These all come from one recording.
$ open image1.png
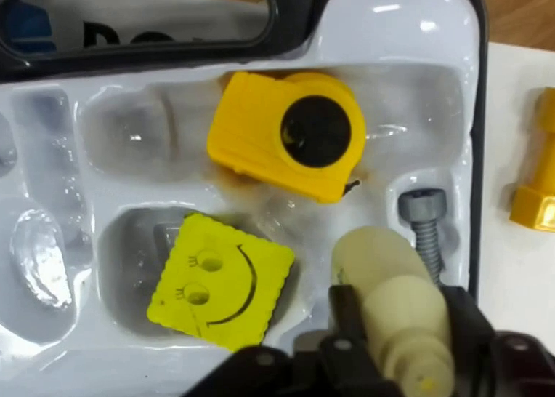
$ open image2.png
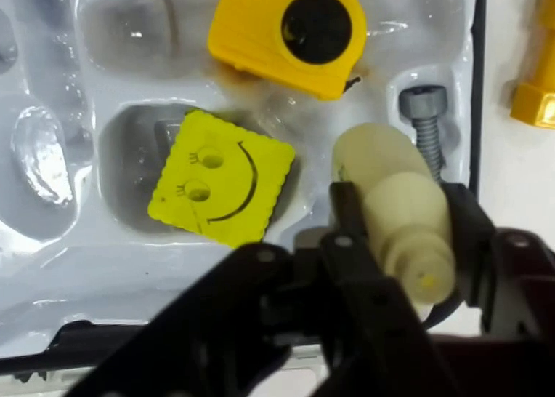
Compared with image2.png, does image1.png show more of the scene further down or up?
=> up
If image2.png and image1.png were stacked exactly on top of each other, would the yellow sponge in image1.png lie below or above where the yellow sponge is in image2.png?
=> below
